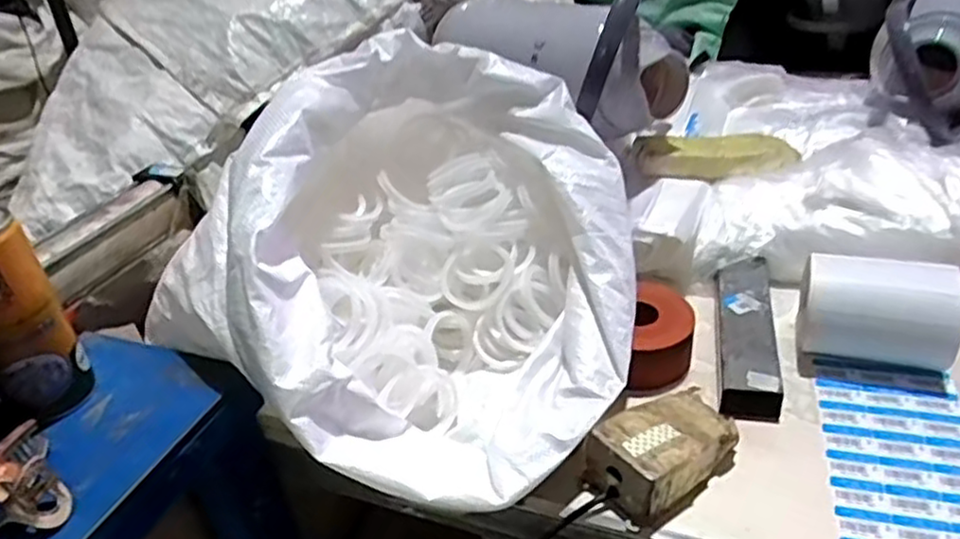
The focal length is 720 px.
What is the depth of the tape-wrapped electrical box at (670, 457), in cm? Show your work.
Opposite edges: (589, 488), (699, 389)
True size ≈ 11.0 cm
Size in pixels = √((699 − 589)² + (488 − 389)²) = 148 px
Depth = focal length × true size ÷ size in pixels = 720 × 11.0 ÷ 148 = 53.5 cm
